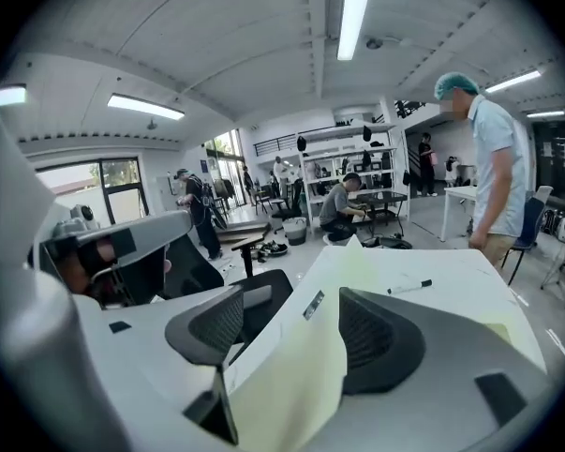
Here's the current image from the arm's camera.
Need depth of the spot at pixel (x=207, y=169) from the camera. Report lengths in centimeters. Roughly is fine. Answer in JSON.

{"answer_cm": 459}

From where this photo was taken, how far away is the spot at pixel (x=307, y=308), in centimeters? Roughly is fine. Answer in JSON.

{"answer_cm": 37}

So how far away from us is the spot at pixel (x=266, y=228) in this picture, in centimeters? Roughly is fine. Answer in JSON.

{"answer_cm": 330}

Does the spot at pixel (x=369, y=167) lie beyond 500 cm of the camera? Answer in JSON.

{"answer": false}

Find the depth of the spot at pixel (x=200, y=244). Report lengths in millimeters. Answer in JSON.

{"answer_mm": 3449}

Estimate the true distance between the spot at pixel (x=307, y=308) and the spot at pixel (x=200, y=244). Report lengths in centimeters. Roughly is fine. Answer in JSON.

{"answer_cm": 379}

